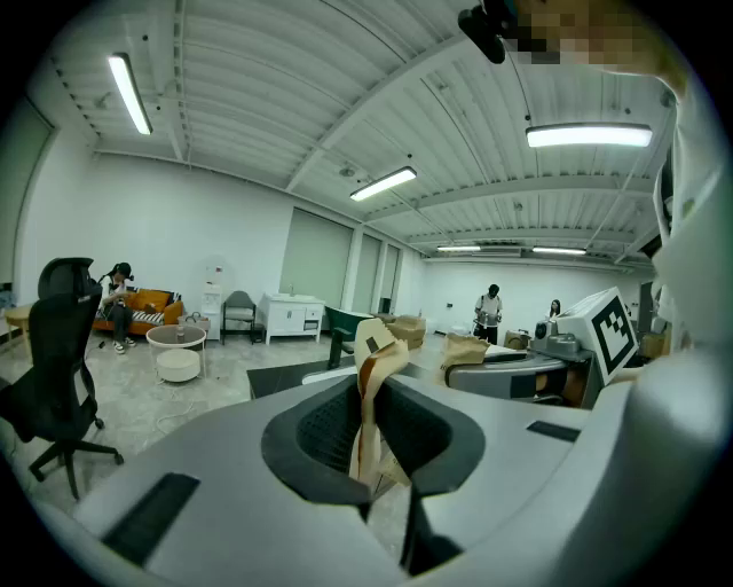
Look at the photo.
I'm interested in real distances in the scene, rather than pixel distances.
| distance between the point at x=403, y=287 and the point at x=380, y=184 | 12.3 ft |
| the point at x=249, y=255 z-depth | 9.2 ft |
| the point at x=380, y=184 z-depth | 7.5 ft |
| the point at x=266, y=334 depth estimate | 9.5 ft |
| camera-to-point at x=403, y=287 distance | 18.5 ft |
| line length the point at x=219, y=261 to the point at x=266, y=334 | 4.9 ft |
| nearer of the point at x=250, y=314 and the point at x=219, y=261 | The point at x=219, y=261 |
